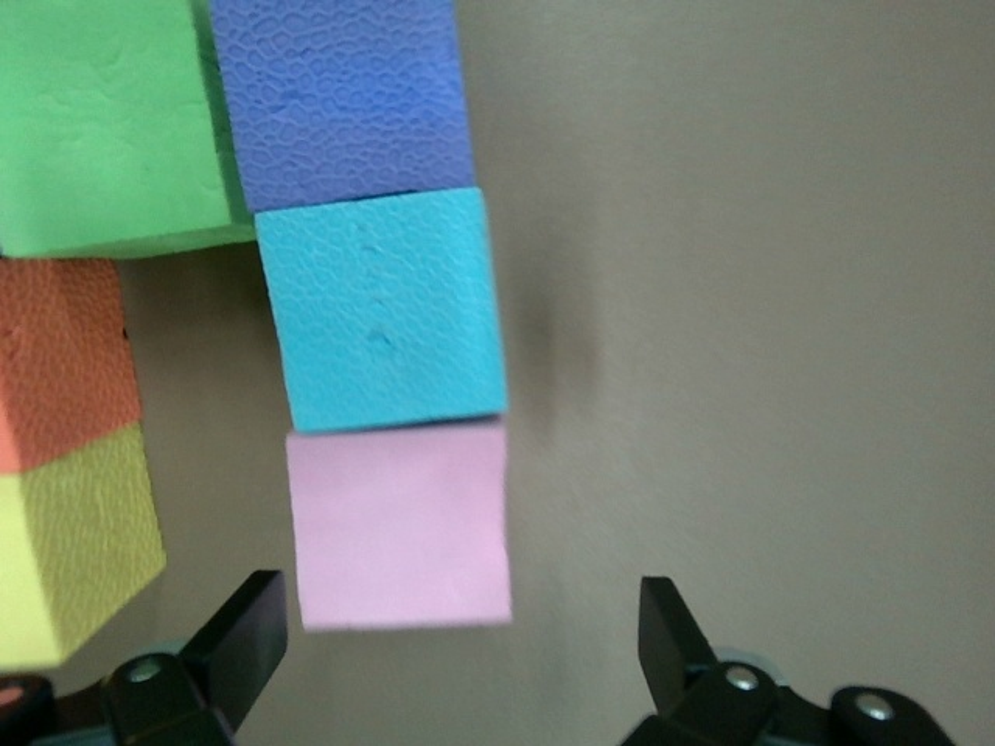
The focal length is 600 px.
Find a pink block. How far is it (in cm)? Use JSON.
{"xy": [398, 527], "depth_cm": 16.1}
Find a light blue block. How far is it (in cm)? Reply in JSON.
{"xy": [386, 306], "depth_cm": 15.6}
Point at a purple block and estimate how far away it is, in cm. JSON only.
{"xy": [339, 97], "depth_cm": 14.7}
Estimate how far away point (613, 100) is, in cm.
20.2
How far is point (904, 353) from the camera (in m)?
0.22
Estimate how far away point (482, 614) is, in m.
0.16
